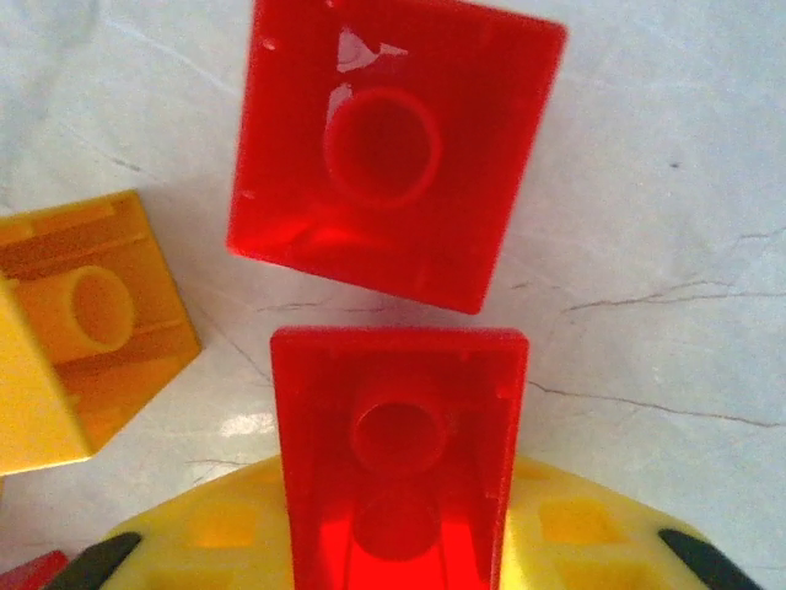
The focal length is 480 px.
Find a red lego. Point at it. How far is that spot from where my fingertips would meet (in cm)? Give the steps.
Where the fingertips would meet: at (395, 478), depth ≈ 9.3 cm
Red lego: at (391, 111), depth ≈ 5.2 cm
Forward = object depth − fingertip depth = 5.2 − 9.3 = -4.1 cm
Right of the fingertips ≈ -0.1 cm
Down from the fingertips ≈ -5.5 cm
Distance = √(forward² + right² + down²) = √((-4.1)² + (-0.1)² + (-5.5)²) = 6.9 cm
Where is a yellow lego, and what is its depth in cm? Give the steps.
Pixel: (96, 332)
Opposite edges: (59, 207), (106, 441)
Apparent span = √((106 − 59)² + (441 − 207)²) = 239 px
True span ≈ 3.2 cm
Depth = focal length × true span ÷ apparent span = 480 × 3.2 ÷ 239 = 6.4 cm
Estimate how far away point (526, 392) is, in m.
0.087
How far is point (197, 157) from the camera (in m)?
0.078
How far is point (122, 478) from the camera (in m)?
0.104
